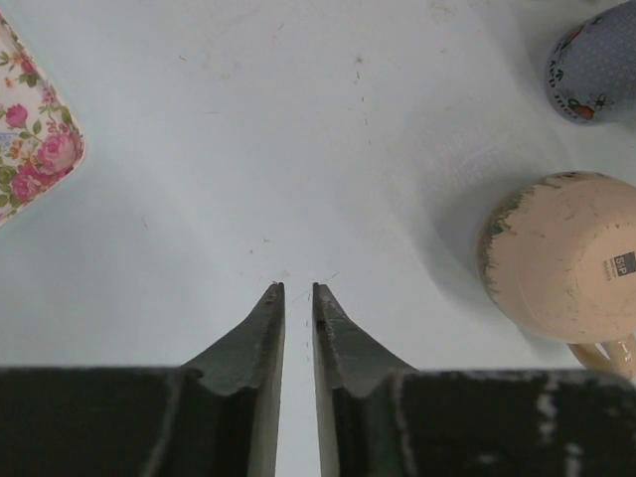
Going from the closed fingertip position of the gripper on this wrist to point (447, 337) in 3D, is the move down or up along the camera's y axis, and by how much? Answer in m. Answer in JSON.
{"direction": "down", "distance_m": 0.053}

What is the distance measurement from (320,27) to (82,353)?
287 mm

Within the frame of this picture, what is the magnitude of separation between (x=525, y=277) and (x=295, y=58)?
201mm

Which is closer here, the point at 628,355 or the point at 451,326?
the point at 628,355

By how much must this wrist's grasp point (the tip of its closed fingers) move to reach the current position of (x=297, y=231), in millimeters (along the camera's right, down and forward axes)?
(-8, -24, 153)

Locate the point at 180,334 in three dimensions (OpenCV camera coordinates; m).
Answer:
(-0.100, 0.070, 0.307)

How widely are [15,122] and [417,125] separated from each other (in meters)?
0.28

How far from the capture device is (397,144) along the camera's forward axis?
299mm

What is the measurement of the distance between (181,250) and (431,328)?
18.9 cm

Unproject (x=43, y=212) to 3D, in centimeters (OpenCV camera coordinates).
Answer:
(-19.4, -1.9, 29.4)

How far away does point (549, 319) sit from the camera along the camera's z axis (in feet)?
0.78

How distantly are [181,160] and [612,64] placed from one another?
0.27 metres

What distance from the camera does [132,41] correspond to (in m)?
0.28

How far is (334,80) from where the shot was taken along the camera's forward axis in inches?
11.53

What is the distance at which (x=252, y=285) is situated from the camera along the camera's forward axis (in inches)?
12.02

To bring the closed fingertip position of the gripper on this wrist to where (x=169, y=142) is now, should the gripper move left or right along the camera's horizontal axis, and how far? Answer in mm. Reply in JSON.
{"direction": "left", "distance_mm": 96}

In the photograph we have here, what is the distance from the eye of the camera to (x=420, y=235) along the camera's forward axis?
306mm

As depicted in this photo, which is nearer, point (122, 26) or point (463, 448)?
point (463, 448)

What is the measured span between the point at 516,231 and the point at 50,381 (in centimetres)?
25.0

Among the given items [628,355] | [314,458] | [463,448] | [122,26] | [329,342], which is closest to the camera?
[463,448]

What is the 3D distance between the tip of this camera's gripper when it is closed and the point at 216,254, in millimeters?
167

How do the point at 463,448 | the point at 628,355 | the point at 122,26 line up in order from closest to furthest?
1. the point at 463,448
2. the point at 628,355
3. the point at 122,26

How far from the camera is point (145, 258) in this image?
300mm

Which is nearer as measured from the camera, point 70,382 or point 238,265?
point 70,382

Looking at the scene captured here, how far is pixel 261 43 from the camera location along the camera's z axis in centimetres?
28.8

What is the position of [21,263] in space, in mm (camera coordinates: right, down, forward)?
(-213, 18, 297)

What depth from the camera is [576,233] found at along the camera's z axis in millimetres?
223
